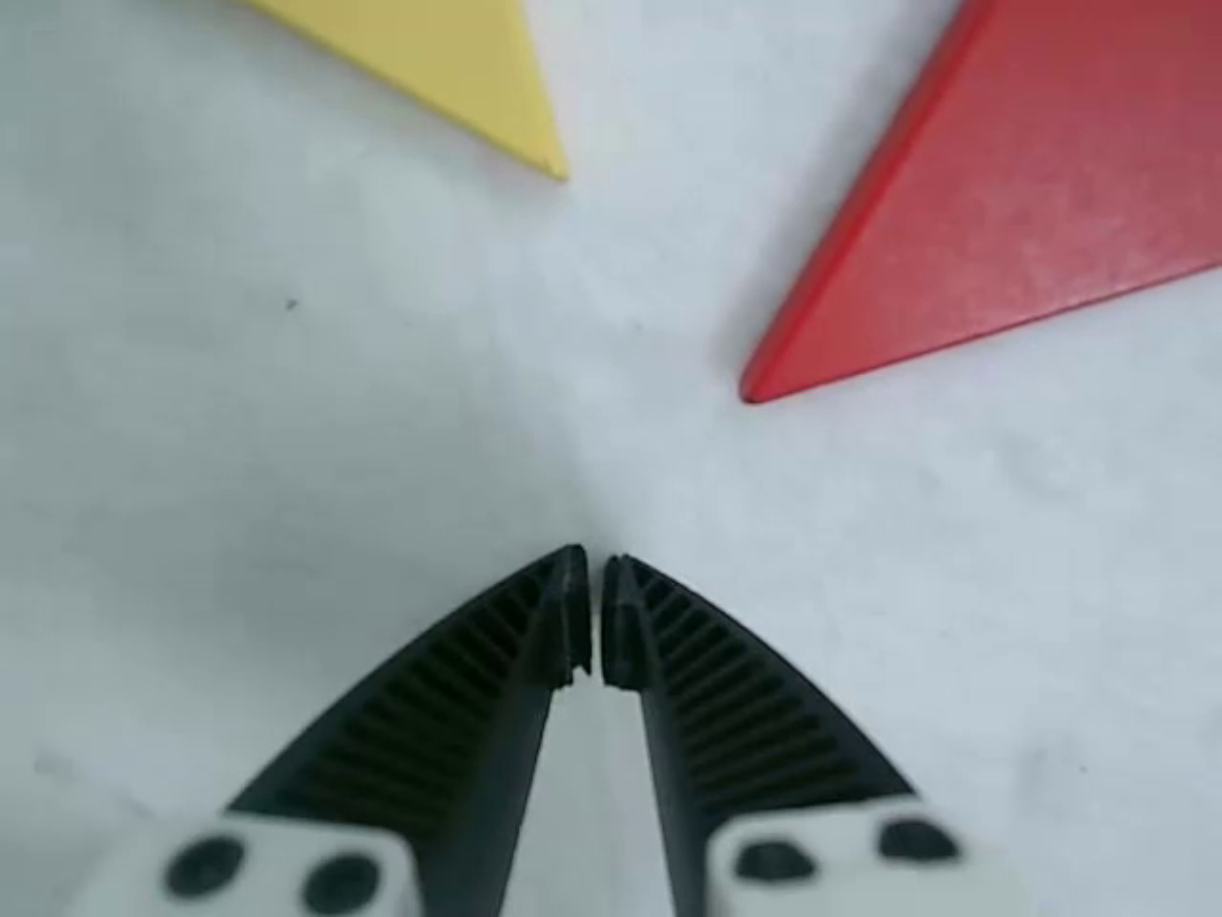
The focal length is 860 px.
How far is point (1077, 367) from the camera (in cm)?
11.3
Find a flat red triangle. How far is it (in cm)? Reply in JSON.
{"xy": [993, 213], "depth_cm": 9.8}
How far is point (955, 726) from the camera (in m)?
0.133
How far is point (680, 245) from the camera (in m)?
0.107
